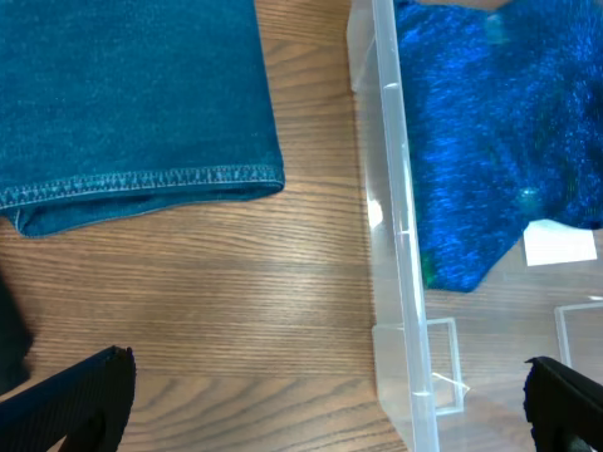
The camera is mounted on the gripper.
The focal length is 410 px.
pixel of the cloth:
(514, 138)
